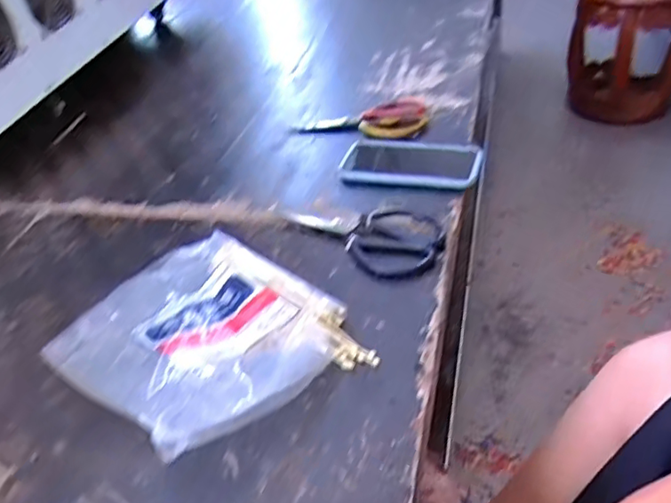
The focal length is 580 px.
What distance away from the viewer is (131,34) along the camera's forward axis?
53.51 inches

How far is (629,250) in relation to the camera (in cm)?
130.4

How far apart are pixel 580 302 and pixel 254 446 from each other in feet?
3.193

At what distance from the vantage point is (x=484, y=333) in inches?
46.97

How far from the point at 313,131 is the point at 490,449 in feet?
2.061

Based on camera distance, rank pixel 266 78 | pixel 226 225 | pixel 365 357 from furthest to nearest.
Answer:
1. pixel 266 78
2. pixel 226 225
3. pixel 365 357

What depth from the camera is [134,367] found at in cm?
49.1

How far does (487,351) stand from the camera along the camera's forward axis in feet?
3.809

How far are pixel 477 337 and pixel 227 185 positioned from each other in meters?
0.636

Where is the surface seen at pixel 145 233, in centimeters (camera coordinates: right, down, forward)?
(-21.6, -2.1, 67.9)

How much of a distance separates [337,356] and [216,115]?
0.588m

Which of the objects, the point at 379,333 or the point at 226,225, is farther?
the point at 226,225

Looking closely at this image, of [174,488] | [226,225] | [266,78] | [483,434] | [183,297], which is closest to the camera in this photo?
[174,488]

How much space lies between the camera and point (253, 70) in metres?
1.197

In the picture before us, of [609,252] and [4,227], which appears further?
[609,252]

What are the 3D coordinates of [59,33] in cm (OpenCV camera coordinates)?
(-43.0, -34.2, 94.1)

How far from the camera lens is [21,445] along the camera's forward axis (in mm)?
486

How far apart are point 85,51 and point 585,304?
42.40 inches

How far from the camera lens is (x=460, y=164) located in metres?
0.746

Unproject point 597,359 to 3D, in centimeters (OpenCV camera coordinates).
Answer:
(52.2, 21.5, 111.7)

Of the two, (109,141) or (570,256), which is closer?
(109,141)

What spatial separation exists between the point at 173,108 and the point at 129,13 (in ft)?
0.941

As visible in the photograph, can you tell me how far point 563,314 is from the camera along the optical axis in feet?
3.957
